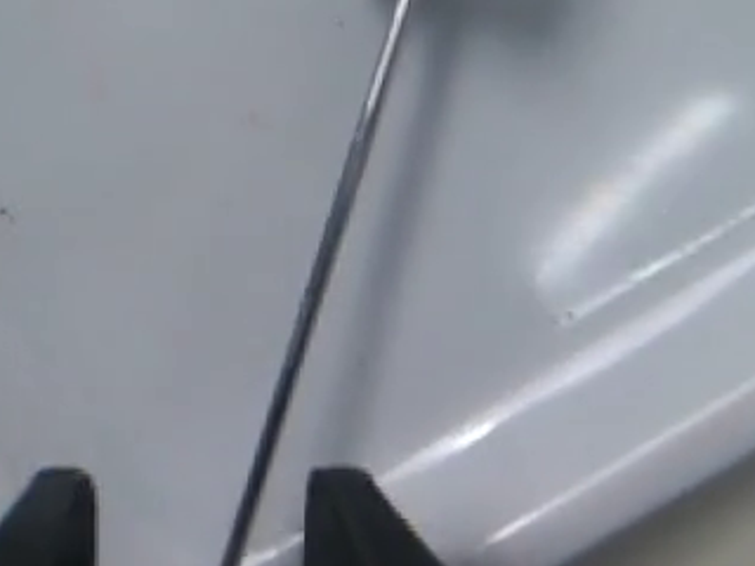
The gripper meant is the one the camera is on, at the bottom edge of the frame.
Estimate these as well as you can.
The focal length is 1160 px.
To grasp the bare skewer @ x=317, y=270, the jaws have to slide right.
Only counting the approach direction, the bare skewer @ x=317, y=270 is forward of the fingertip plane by 34 mm.
